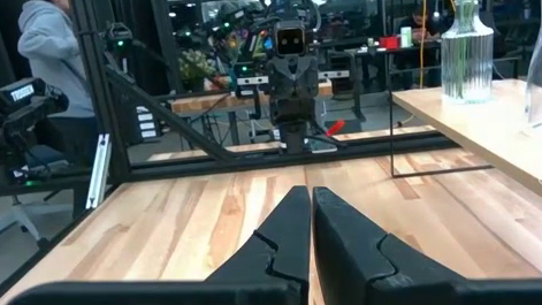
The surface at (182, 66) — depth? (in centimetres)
Around 187.5cm

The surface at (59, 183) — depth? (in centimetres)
Around 78.1cm

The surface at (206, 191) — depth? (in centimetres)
Around 67.4cm

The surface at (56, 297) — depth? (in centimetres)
Around 3.6cm

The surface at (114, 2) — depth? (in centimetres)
Around 353.6cm

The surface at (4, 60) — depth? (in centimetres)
Around 331.2cm

